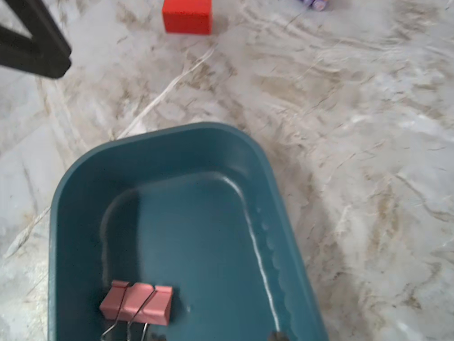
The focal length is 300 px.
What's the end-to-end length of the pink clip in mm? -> 53
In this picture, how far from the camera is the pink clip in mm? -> 238
